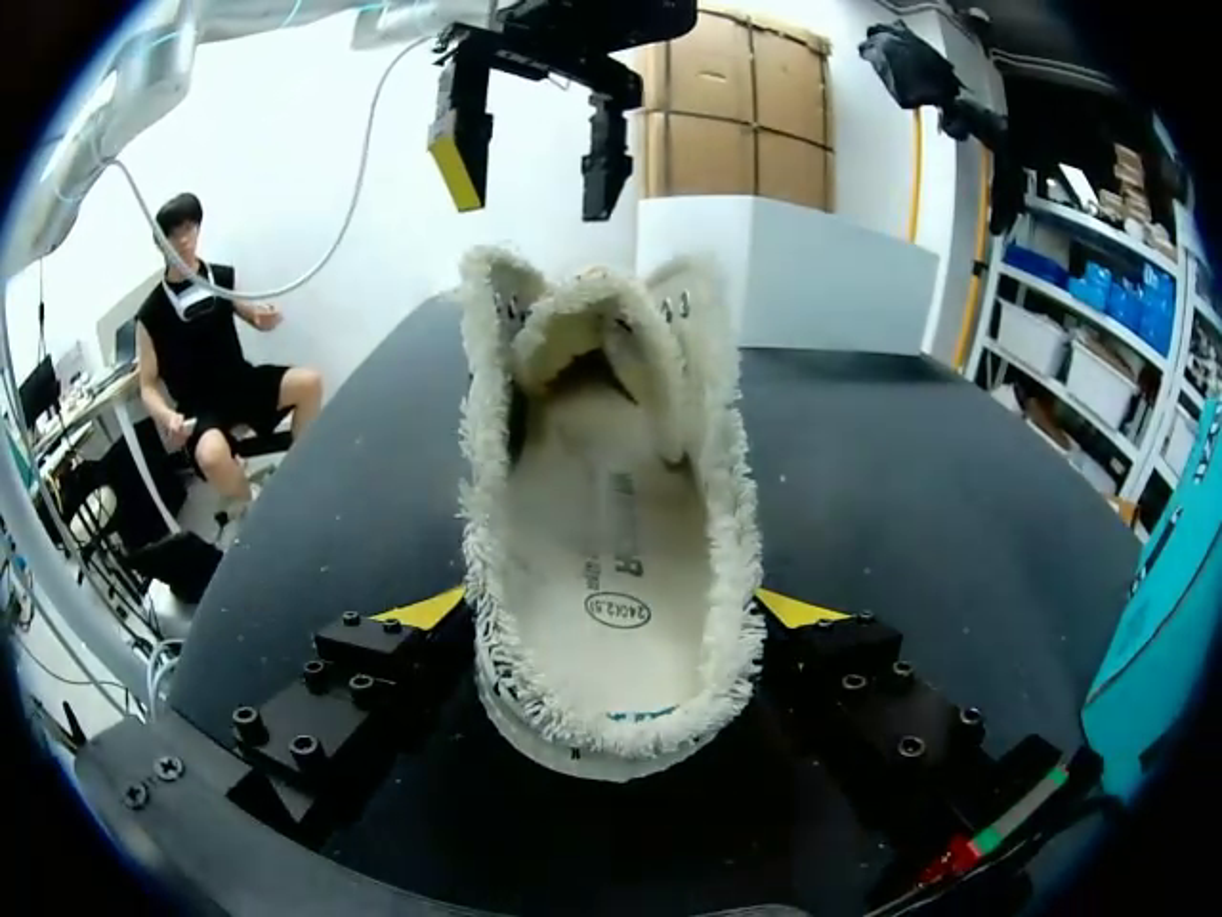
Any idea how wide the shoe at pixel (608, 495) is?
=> It measures about 6.9 centimeters.
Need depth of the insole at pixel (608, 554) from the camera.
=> Maybe 11.3 centimeters.
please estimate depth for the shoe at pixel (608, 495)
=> Maybe 13.5 centimeters.
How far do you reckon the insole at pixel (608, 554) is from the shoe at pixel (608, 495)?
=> About 2.6 centimeters apart.
